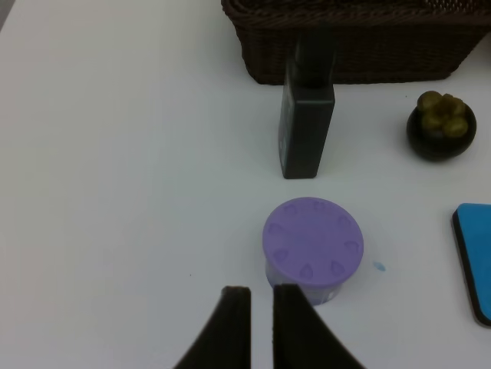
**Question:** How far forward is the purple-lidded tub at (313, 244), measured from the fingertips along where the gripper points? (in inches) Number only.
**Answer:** 8

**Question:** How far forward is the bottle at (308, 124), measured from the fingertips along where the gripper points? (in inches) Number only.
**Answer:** 11

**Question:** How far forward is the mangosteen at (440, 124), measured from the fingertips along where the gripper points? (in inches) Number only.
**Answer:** 12

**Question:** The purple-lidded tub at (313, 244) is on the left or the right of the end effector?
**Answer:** right

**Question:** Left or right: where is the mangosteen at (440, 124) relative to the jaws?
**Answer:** right

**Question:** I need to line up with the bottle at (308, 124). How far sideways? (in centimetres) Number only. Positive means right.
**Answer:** 5

